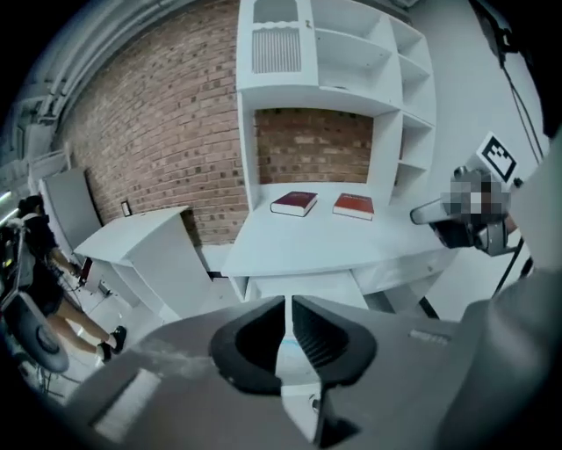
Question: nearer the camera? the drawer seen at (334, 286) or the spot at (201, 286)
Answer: the drawer seen at (334, 286)

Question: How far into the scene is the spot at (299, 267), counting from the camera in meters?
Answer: roughly 0.30 meters

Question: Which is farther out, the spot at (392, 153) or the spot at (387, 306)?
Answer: the spot at (387, 306)

